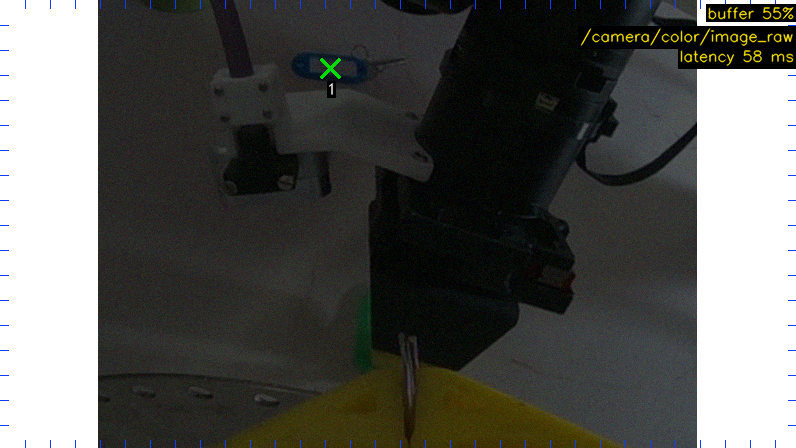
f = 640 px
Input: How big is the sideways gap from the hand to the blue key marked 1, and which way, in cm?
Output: Left by 5.0 cm.
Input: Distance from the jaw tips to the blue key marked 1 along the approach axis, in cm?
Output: 32.4 cm.
